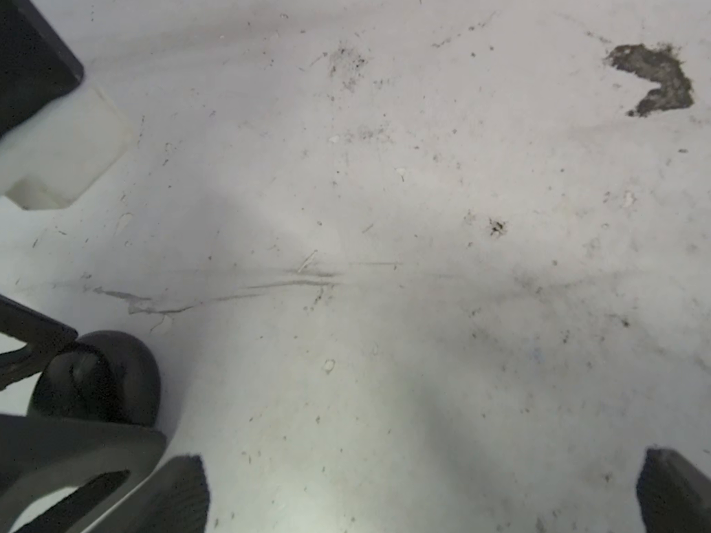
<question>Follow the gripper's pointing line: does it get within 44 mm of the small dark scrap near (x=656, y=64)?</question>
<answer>no</answer>
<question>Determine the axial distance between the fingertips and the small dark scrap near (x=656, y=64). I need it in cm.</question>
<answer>roughly 10.5 cm</answer>
